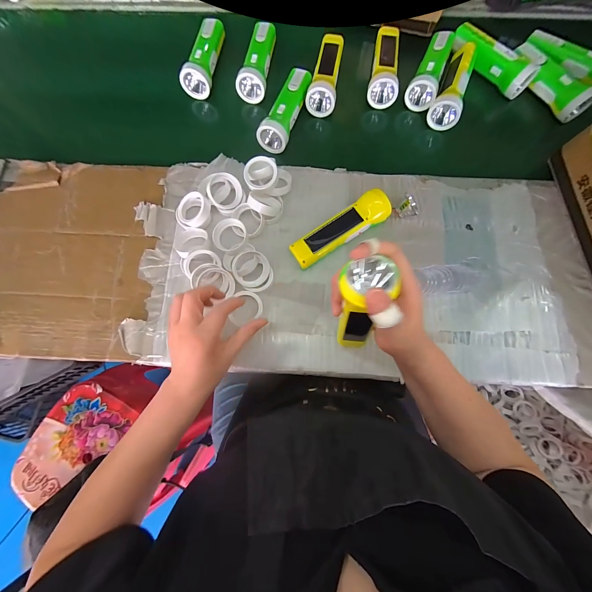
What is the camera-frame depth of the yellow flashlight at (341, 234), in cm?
40.9
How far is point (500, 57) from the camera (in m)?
0.427
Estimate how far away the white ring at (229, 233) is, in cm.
42.3
